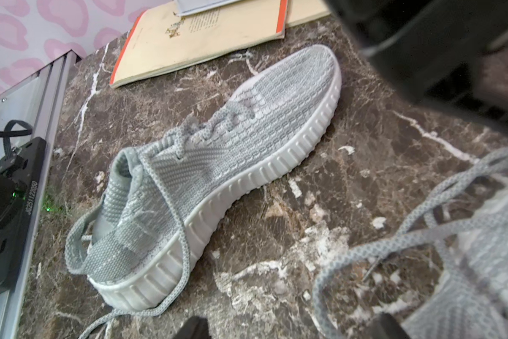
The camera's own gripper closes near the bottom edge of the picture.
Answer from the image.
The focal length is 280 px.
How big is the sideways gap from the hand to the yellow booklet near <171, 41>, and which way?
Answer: left by 16.0 cm
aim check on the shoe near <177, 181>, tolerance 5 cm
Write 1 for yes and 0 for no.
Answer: 0
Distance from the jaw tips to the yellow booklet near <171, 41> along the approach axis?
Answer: 35.8 cm
